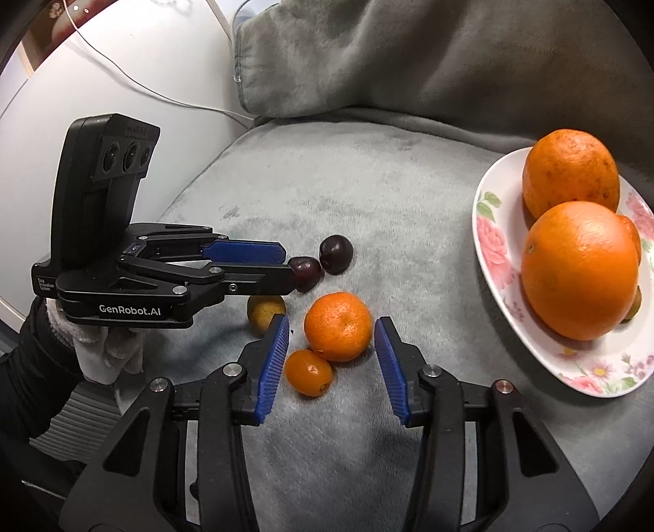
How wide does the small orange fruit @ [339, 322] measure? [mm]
35 mm
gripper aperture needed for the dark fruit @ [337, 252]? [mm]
22 mm
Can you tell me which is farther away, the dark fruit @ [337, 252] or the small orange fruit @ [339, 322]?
the dark fruit
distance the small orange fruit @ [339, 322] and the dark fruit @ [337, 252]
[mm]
53 mm
